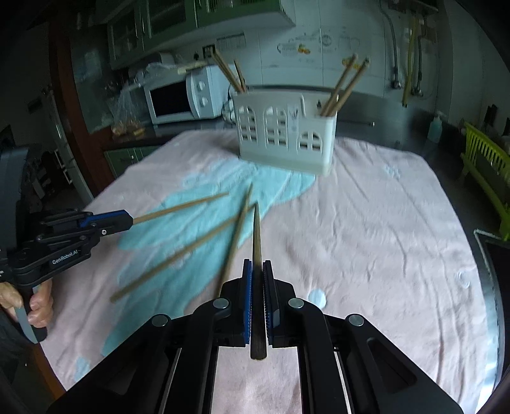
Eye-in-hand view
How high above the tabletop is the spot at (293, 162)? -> It's 0.016 m up.
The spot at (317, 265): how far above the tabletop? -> Its height is 0.000 m.
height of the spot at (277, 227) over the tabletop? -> It's 0.000 m up.
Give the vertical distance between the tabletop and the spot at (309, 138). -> It's 0.067 m up.
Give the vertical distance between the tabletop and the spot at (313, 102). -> It's 0.121 m up.
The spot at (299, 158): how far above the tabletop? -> It's 0.026 m up.
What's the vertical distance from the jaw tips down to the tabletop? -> The drop is 0.070 m.
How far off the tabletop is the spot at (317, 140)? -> It's 0.065 m up.
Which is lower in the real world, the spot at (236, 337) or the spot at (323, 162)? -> It's the spot at (323, 162).
